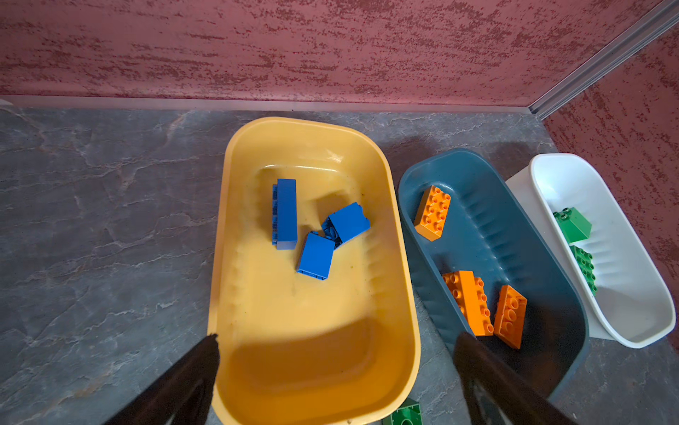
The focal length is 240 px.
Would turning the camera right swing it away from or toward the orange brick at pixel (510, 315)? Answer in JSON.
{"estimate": "toward"}

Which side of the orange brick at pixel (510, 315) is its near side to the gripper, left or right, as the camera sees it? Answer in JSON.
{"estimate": "left"}

